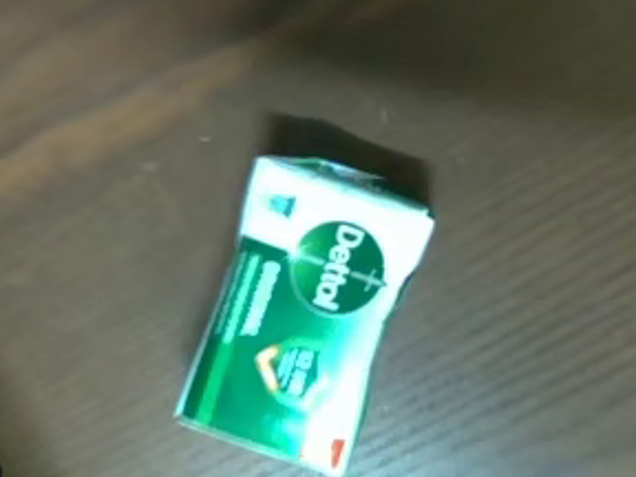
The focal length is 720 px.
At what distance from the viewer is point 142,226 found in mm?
247

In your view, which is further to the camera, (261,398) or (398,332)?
(398,332)

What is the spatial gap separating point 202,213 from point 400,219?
7.2cm

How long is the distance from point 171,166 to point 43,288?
0.207 ft

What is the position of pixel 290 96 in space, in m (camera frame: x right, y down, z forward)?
(-0.009, -0.047, 0.241)

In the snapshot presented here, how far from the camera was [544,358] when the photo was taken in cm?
23.5

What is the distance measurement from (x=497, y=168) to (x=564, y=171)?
0.83 inches

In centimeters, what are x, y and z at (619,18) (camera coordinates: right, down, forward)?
(9.6, -7.0, 23.0)

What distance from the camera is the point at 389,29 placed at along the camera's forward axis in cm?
23.8

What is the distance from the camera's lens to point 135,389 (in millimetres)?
249

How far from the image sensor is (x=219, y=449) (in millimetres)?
247

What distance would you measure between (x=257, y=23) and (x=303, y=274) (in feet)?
0.292

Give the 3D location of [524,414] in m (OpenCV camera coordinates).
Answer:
(0.069, 0.059, 0.236)

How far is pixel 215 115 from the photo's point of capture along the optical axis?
0.244 m

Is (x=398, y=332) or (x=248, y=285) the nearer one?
(x=248, y=285)

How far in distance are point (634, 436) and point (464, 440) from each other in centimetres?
5.5

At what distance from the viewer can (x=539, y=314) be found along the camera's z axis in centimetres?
23.5

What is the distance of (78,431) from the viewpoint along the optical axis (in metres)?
0.252

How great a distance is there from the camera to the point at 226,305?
0.710ft

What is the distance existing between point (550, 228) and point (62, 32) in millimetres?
178
